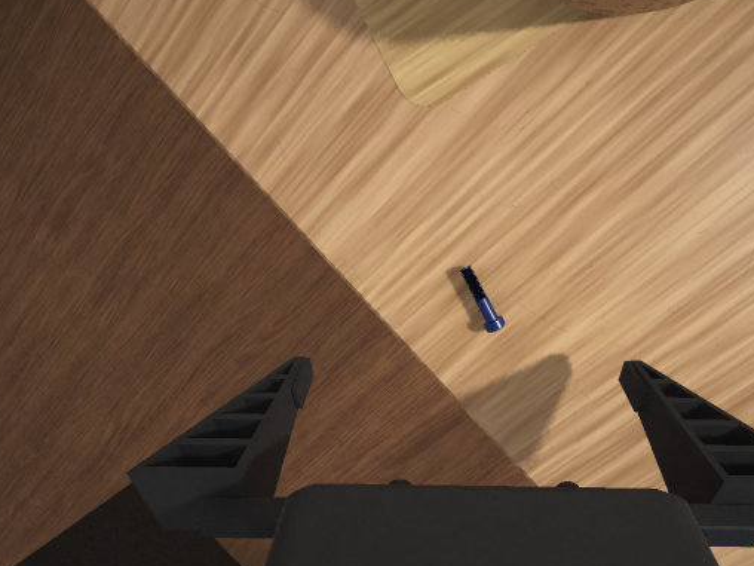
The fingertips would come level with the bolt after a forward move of 2.5 cm.
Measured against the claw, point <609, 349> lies right.
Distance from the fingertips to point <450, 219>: 5.5 cm.
